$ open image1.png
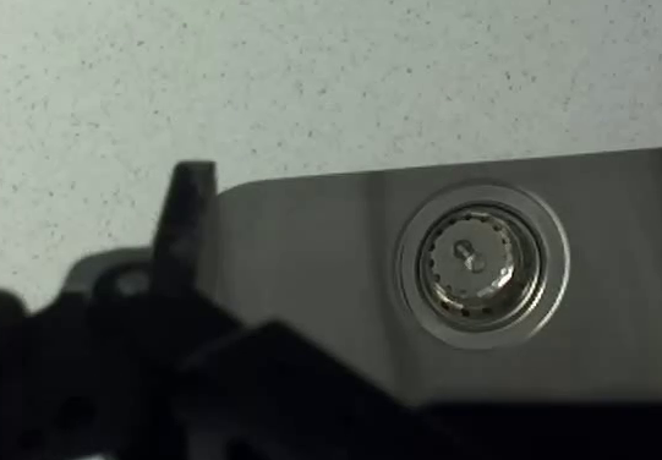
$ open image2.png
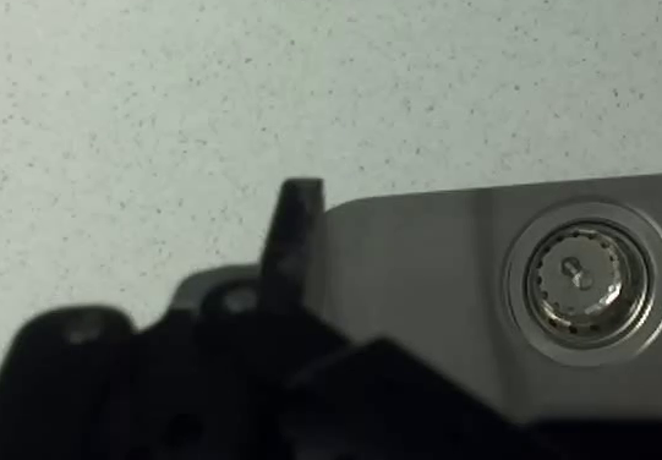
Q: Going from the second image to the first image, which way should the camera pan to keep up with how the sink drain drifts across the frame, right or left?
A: Left
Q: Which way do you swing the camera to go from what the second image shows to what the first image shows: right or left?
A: Right
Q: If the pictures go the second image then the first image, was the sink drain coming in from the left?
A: No
